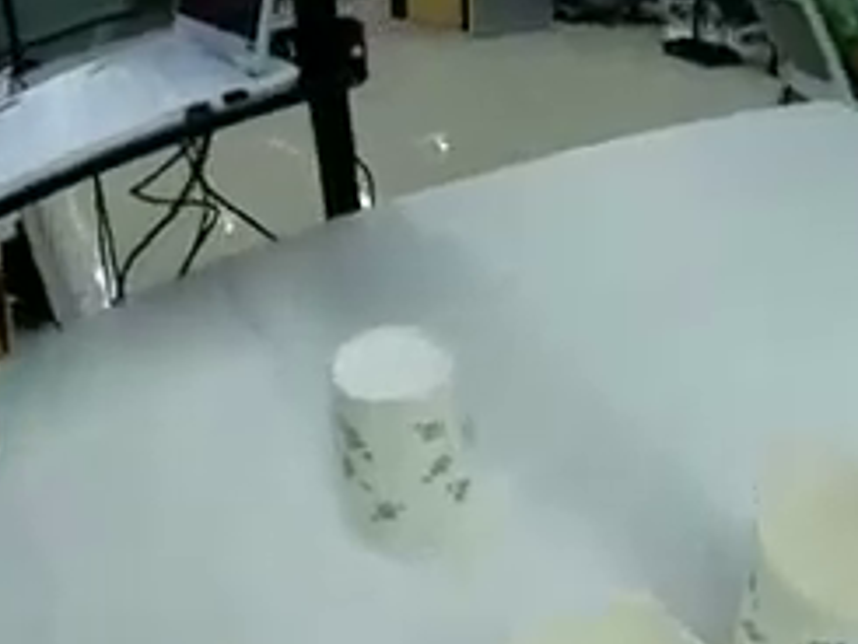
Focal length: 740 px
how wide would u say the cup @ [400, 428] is Approx. 2.2 in
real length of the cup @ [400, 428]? Approx. 4.0 in
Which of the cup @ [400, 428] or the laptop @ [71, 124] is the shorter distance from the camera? The cup
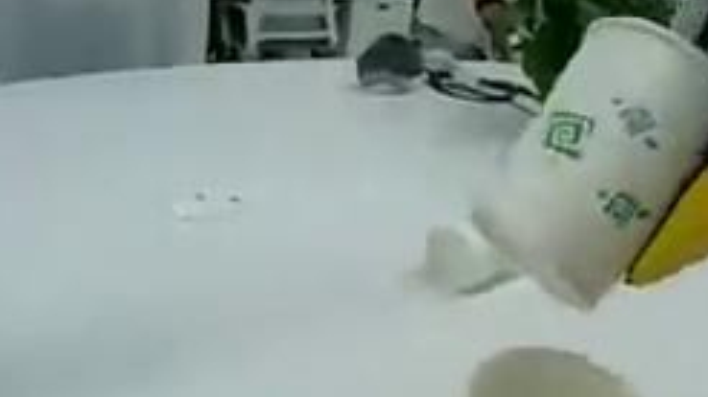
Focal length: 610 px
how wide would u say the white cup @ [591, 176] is Approx. 2.0 in
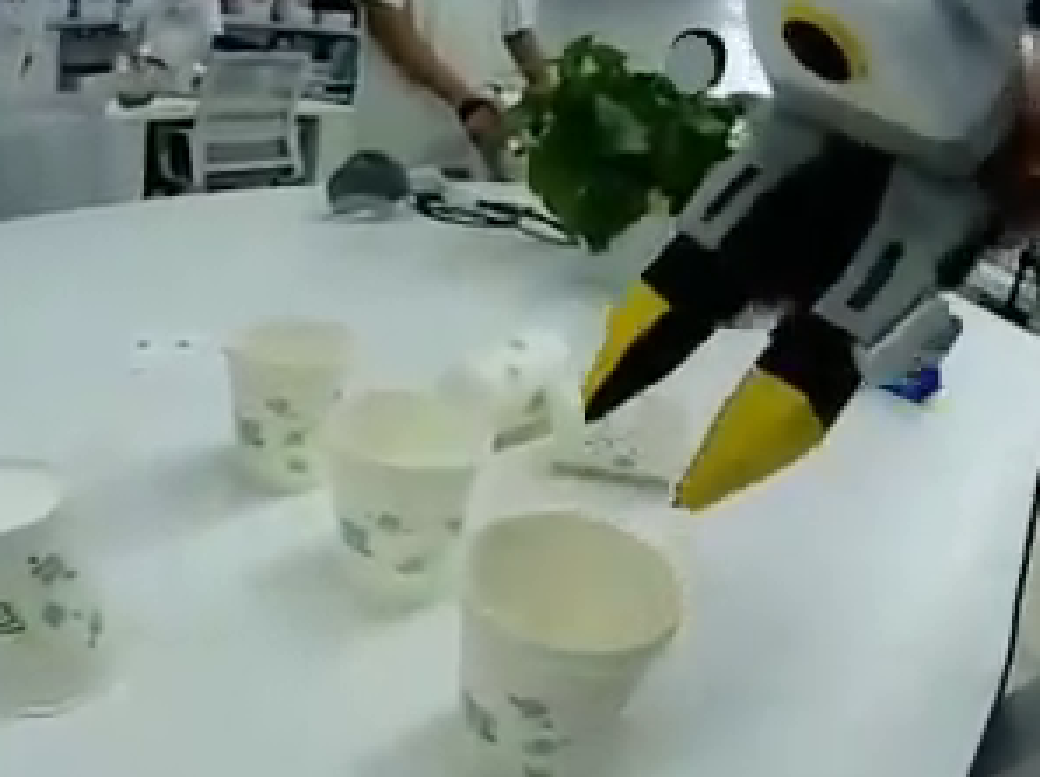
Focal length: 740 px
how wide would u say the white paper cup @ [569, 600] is Approx. 2.5 in
